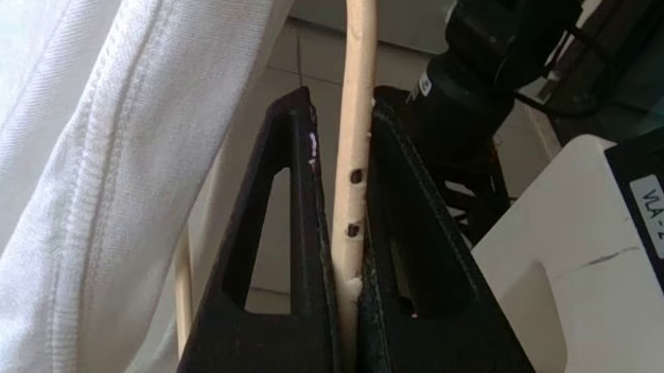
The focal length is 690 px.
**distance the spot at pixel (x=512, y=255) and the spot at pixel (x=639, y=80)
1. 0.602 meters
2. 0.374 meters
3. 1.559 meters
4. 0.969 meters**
3

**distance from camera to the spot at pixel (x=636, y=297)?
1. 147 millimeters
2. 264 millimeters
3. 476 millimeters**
2

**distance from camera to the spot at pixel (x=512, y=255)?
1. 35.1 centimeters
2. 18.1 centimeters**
1

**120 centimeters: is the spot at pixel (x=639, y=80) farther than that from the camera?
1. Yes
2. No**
1

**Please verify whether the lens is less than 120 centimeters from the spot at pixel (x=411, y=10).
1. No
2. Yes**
1

